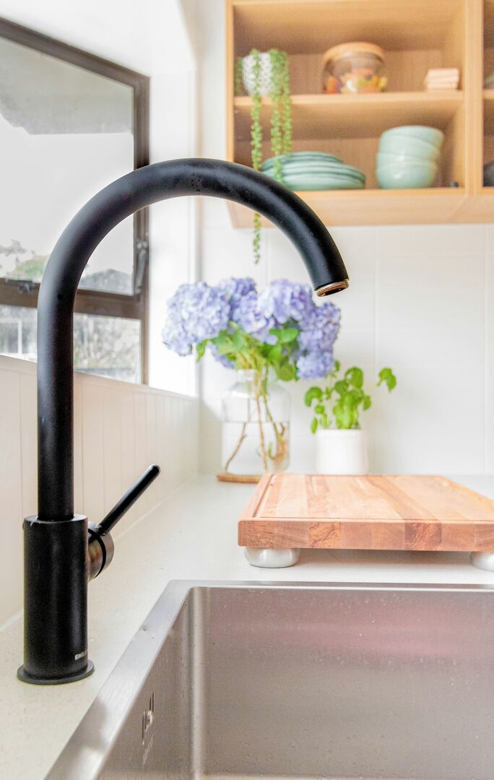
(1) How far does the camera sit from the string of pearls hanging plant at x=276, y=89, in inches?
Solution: 95
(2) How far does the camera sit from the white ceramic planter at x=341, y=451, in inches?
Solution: 95
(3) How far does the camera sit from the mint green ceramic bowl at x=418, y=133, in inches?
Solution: 95
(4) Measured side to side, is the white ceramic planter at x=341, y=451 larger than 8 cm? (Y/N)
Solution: Y
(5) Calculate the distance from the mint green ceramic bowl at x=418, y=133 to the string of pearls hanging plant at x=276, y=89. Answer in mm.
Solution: 326
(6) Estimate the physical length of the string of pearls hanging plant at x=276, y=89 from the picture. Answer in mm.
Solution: 465
